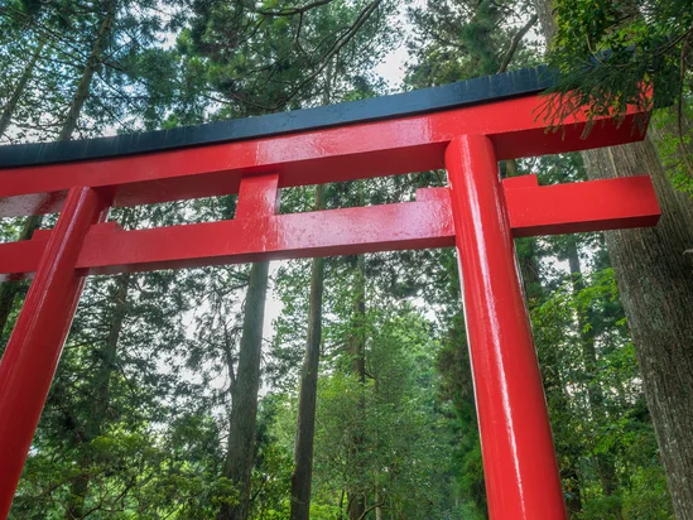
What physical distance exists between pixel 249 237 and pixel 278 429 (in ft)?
40.4

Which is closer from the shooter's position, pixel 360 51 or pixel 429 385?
pixel 360 51

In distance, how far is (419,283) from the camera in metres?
9.56

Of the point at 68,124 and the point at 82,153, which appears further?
the point at 68,124

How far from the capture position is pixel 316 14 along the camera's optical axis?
9.23m

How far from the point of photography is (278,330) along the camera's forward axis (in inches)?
446

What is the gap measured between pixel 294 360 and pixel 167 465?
4233mm

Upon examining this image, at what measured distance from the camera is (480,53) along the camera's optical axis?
6.02m

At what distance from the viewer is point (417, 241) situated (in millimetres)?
2208

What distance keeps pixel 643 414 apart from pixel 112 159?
7.92 metres

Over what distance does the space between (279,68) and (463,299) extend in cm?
527

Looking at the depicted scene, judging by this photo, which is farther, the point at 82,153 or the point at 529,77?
the point at 82,153

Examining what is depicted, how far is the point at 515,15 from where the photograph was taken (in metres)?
6.65

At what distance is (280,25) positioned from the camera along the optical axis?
5.61 meters

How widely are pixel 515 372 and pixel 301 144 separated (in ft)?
5.85

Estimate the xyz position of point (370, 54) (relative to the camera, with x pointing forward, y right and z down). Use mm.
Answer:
(8927, 506, -4286)

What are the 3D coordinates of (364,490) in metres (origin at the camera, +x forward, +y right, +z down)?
(8.78, 0.37, 4.73)

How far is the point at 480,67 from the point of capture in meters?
6.27

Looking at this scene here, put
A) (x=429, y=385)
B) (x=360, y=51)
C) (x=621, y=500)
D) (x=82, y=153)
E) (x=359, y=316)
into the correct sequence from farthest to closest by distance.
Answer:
(x=429, y=385) > (x=359, y=316) > (x=360, y=51) > (x=621, y=500) > (x=82, y=153)

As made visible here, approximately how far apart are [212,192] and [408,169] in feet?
4.38

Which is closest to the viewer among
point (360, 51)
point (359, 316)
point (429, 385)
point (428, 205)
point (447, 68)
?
point (428, 205)

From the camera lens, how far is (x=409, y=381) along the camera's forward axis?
13.0 m

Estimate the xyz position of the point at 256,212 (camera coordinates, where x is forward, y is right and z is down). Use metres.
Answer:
(2.53, -0.53, -0.28)
